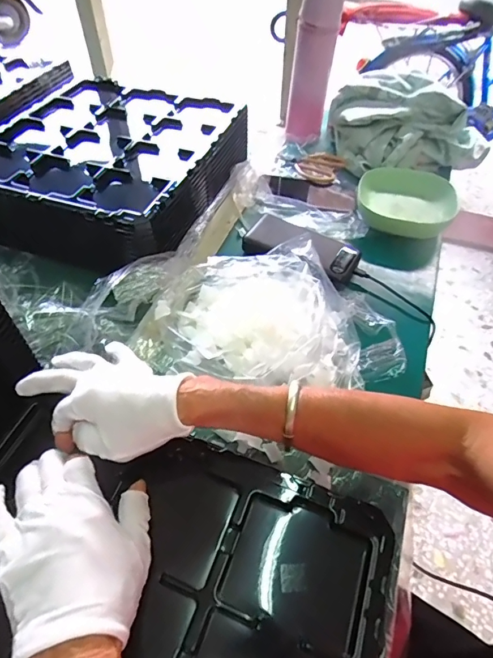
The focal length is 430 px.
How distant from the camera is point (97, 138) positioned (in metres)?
0.669

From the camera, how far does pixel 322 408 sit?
330 millimetres

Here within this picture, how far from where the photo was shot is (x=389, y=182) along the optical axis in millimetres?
711

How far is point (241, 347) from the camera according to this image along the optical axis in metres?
0.462

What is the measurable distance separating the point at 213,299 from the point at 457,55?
1689 millimetres

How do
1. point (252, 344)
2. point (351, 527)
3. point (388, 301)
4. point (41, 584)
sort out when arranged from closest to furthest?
point (41, 584) < point (351, 527) < point (252, 344) < point (388, 301)

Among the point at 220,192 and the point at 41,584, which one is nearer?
the point at 41,584

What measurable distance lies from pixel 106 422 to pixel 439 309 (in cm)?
143.9

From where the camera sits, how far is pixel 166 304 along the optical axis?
491 millimetres

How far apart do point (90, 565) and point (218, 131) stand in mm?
592

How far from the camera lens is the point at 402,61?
1652mm

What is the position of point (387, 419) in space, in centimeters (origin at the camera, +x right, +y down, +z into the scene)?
(10.5, 6.8, 32.7)

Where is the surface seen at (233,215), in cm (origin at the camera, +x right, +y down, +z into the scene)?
(-2.0, -17.5, 66.2)

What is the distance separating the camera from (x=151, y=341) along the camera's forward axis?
50.8cm

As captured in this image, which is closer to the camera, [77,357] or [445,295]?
[77,357]

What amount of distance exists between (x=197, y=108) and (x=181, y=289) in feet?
1.228

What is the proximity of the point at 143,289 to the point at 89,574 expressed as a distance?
0.315m

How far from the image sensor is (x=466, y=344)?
1455mm

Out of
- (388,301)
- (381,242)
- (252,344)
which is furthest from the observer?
(381,242)

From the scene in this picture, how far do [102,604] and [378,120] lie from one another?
748 mm

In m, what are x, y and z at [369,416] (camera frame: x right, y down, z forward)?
(0.092, 0.066, 0.328)

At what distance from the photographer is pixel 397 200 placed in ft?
2.276

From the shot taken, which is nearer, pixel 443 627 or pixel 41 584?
pixel 41 584
